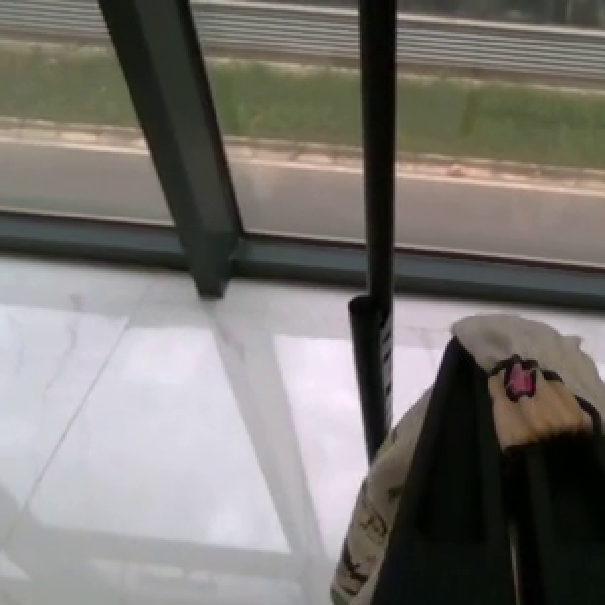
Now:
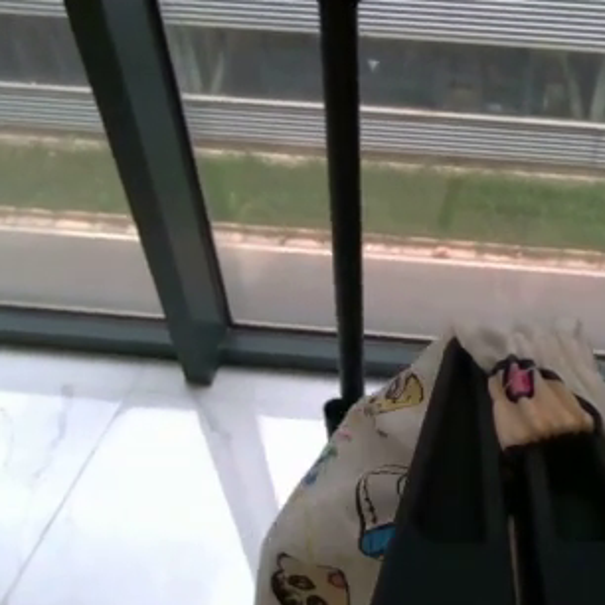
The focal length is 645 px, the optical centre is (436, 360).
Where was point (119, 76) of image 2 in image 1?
out of view
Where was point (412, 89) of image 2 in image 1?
out of view
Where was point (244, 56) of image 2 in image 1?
out of view
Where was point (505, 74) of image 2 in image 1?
out of view
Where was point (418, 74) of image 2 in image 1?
out of view
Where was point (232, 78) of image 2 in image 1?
out of view
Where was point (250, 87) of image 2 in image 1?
out of view
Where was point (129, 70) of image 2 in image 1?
out of view
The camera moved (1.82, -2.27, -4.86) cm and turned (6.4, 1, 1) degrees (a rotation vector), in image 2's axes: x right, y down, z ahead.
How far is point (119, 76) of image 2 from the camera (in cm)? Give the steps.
Match in image 1: out of view, so can't triangulate
Estimated depth ≈ 106.4 cm
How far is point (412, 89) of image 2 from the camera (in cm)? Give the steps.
Match in image 1: out of view, so can't triangulate
Estimated depth ≈ 123.9 cm
